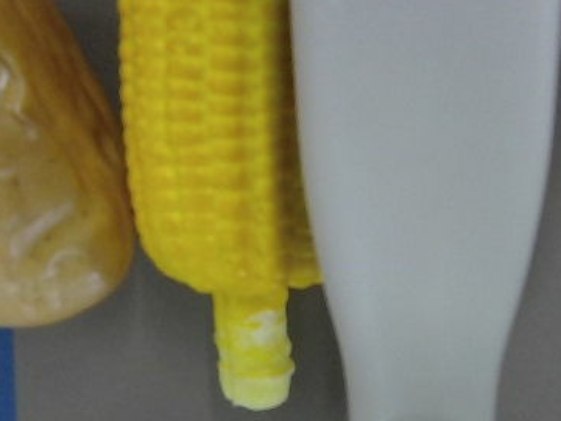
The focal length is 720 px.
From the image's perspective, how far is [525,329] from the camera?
0.179m

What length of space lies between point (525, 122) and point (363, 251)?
2.9 centimetres

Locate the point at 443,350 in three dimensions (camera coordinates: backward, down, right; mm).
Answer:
(-101, 20, 23)

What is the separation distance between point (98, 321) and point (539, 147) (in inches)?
5.38

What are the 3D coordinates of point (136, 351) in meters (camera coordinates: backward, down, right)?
(-0.199, 0.039, -0.039)

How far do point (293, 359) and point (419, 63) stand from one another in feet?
0.370

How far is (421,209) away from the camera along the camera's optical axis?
0.325 feet

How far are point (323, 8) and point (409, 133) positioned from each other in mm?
20

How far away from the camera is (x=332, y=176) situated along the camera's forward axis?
10.2 cm

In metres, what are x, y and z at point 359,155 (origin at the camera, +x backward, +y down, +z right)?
(-0.100, -0.008, 0.011)

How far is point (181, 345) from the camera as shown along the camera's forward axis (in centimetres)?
19.6

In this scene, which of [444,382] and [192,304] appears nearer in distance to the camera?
[444,382]

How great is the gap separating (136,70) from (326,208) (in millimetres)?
55

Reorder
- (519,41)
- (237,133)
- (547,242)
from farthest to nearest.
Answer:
(547,242) → (237,133) → (519,41)

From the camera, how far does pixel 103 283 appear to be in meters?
0.163

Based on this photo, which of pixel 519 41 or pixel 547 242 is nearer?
pixel 519 41

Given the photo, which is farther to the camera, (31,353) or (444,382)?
(31,353)

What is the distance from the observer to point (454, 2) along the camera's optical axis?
0.310 ft

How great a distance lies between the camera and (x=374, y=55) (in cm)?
9.7

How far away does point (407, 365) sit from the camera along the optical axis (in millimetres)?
102

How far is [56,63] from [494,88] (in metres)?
0.098

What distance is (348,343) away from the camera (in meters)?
0.106

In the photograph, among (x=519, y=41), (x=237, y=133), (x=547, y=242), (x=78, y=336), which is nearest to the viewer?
(x=519, y=41)
